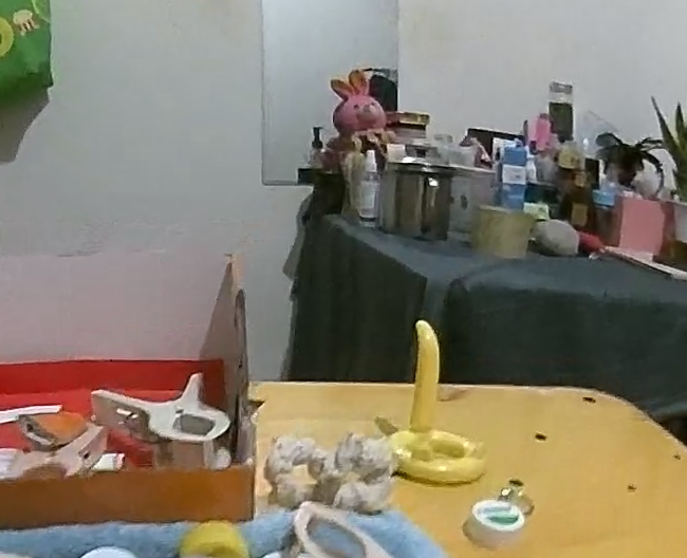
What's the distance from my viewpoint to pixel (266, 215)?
1382 mm
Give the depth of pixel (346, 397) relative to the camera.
512 mm
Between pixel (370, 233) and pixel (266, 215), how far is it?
351 mm
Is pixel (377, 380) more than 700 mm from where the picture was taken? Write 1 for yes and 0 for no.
1
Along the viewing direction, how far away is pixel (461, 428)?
475 mm
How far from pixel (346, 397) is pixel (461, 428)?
96 mm
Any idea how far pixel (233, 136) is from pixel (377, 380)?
663 mm
